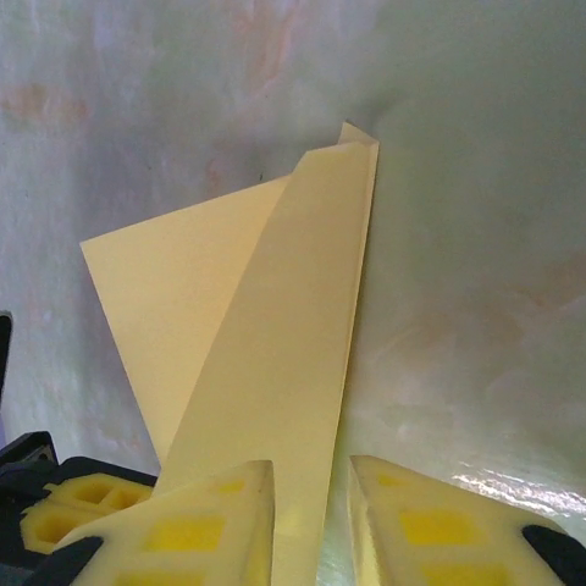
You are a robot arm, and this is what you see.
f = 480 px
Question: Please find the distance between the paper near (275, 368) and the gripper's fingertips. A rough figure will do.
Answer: It's 5 centimeters.

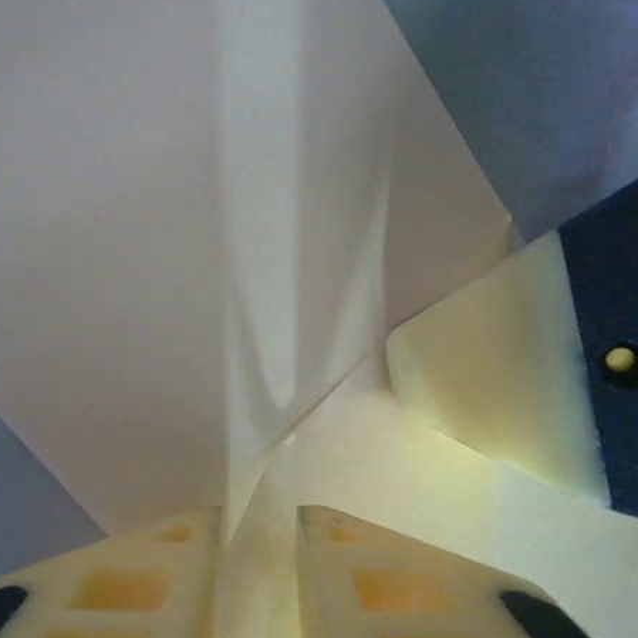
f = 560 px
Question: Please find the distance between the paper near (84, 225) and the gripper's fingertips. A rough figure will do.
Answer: It's 5 centimeters.

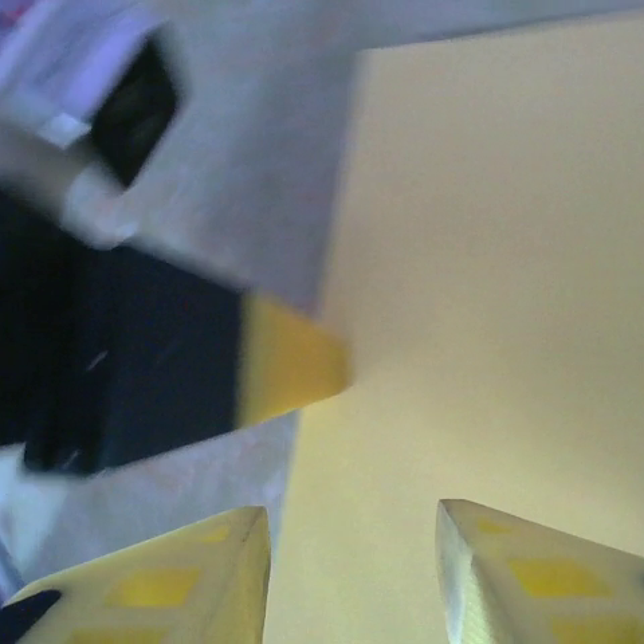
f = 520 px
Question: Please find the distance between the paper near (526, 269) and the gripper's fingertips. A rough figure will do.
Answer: It's 10 centimeters.

